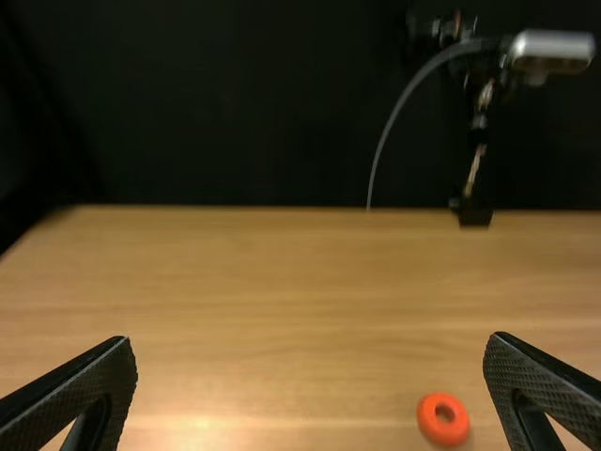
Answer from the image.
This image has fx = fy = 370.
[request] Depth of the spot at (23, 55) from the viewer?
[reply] 559 millimeters
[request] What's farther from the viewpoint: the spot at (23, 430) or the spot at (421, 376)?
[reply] the spot at (421, 376)
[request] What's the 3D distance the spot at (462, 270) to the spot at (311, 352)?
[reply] 245 millimeters
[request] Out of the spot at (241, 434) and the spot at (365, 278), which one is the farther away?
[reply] the spot at (365, 278)
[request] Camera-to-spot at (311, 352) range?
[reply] 382 millimeters
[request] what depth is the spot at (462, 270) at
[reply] 493 millimeters
